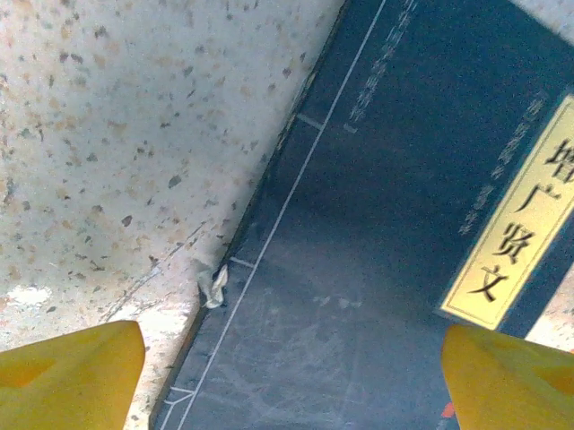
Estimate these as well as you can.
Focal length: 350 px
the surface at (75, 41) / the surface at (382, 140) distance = 0.093 m.
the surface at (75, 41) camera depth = 0.092 m.
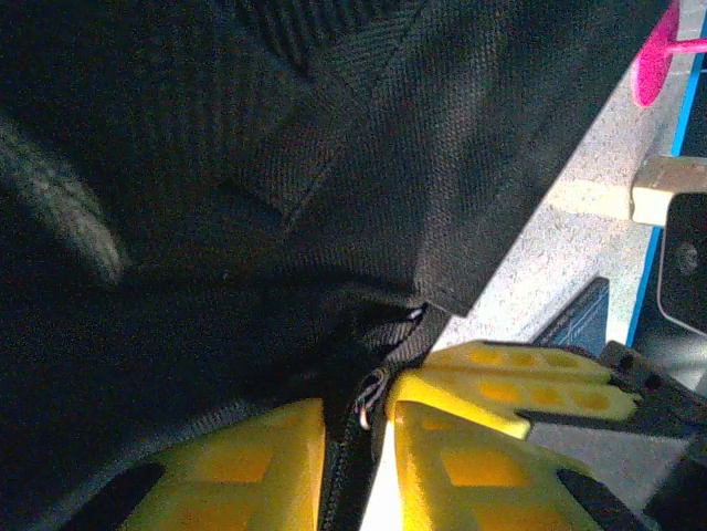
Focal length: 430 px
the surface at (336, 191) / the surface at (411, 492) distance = 0.060 m.
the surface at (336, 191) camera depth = 0.095 m.
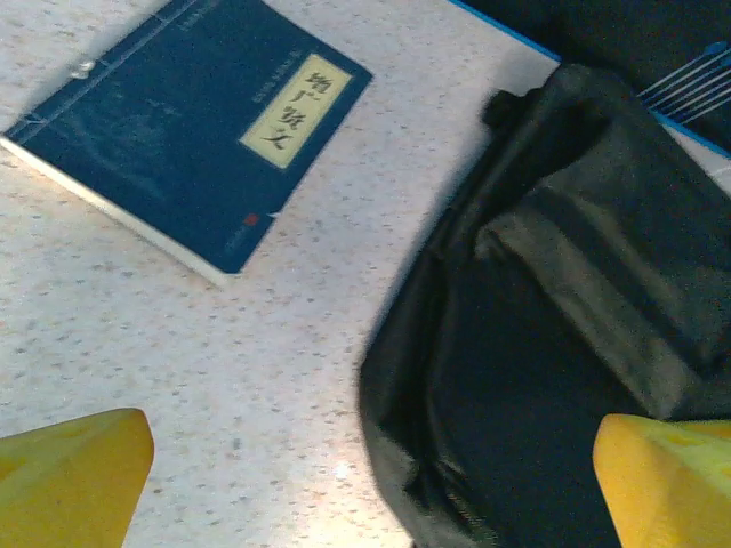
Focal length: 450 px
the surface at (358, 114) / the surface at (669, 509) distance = 0.312 m.
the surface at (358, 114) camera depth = 0.335 m.
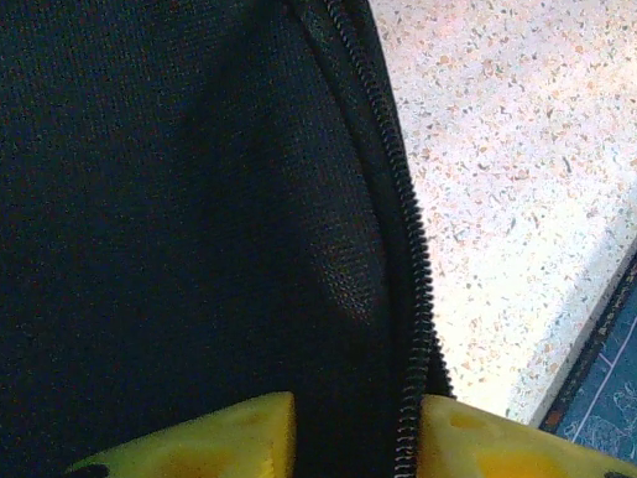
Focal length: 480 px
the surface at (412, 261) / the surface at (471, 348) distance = 0.094 m.
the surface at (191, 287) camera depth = 0.134 m.
